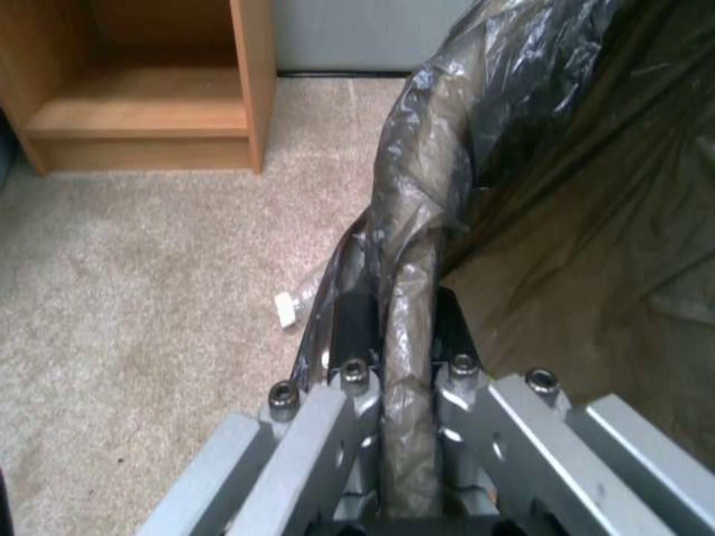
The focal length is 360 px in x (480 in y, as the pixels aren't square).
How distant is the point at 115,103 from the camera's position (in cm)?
68.1

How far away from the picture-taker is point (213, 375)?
1.517 feet

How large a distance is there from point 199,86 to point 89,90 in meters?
0.201

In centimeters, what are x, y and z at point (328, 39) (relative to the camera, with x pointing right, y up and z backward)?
(-7.1, 41.4, -88.4)

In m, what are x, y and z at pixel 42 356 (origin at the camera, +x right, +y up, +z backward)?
(-0.381, -0.078, -0.442)

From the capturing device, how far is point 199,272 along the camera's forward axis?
555 millimetres

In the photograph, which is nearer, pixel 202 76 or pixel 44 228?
pixel 44 228

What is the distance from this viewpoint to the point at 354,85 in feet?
3.005

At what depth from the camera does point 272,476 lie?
7.2 cm

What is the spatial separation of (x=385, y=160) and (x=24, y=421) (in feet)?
1.580

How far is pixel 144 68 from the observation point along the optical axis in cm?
76.8

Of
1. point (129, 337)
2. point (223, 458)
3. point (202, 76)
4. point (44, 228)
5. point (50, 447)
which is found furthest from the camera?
point (202, 76)

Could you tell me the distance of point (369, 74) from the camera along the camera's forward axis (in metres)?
0.939

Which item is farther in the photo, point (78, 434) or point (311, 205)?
point (311, 205)

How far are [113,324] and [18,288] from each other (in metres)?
0.147

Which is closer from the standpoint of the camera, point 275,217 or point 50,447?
point 50,447

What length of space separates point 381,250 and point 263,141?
66.6cm

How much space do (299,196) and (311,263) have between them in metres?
0.132

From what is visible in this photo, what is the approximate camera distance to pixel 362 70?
93.2cm

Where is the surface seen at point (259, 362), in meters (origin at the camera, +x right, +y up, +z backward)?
(-0.128, -0.089, -0.480)

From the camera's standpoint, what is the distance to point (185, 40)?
0.852m

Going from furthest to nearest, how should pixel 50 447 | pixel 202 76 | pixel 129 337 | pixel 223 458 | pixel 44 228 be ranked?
pixel 202 76, pixel 44 228, pixel 129 337, pixel 50 447, pixel 223 458

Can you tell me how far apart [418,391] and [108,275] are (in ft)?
1.849
